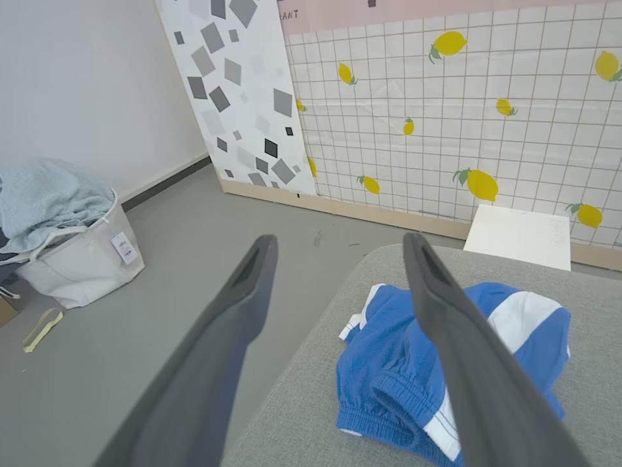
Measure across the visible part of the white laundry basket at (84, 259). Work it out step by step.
Actual span ~ 22.9 cm
Edges: (69, 238), (109, 293)
Apparent span = sqrt((109 - 69)**2 + (293 - 238)**2) = 68 px
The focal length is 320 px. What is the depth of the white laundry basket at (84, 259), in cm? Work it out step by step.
Depth = focal length * actual span / apparent span = 320 * 22.9 / 68 = 107.8 cm
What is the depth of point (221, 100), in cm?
120.9
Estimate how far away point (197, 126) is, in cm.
179.7
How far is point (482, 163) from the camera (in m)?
0.85
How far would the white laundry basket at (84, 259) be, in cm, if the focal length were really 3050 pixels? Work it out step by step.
Depth = focal length * actual span / apparent span = 3050 * 22.9 / 68 = 1027.1 cm
